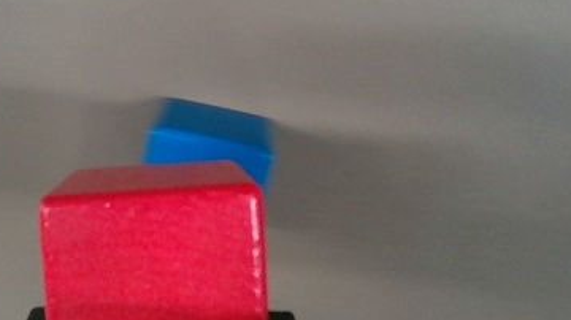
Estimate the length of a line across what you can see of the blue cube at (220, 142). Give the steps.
Physical span ≈ 5.0 cm
Endpoints: (151, 128), (274, 153)
Span in pixels = √((274 − 151)² + (153 − 128)²) = 126 px
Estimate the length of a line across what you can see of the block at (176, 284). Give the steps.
Physical span ≈ 5.0 cm
Endpoints: (46, 293), (266, 279)
Span in pixels = √((266 − 46)² + (293 − 279)²) = 220 px
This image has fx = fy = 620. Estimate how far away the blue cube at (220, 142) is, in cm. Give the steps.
Distance from the camera = focal length × physical span / span in pixels = 620 × 5.0 / 126 = 24.6 cm
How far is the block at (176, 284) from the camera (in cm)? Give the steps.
Distance from the camera = focal length × physical span / span in pixels = 620 × 5.0 / 220 = 14.1 cm
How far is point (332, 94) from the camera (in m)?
0.282
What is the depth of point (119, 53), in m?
0.282
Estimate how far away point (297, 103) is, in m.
0.284
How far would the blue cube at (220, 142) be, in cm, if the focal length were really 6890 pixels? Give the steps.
Distance from the camera = focal length × physical span / span in pixels = 6890 × 5.0 / 126 = 273.4 cm
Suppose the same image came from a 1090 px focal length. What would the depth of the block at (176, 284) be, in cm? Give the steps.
Distance from the camera = focal length × physical span / span in pixels = 1090 × 5.0 / 220 = 24.8 cm
